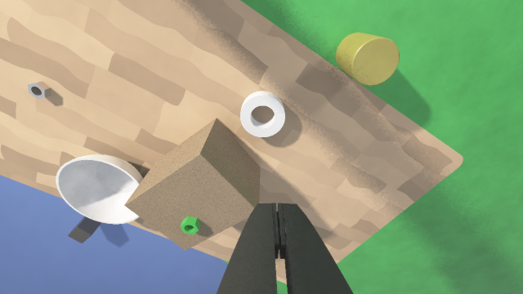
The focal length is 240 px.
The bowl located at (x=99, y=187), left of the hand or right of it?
Should be left.
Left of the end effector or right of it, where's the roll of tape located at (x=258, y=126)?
It's left for the roll of tape located at (x=258, y=126).
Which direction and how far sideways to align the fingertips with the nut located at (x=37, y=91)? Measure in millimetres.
Should be 301 millimetres to the left.
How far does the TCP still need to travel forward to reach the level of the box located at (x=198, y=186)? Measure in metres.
0.112 metres more.
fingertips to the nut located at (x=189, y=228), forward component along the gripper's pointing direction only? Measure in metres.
Still 0.108 metres.
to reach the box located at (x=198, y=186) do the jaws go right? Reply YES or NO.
NO
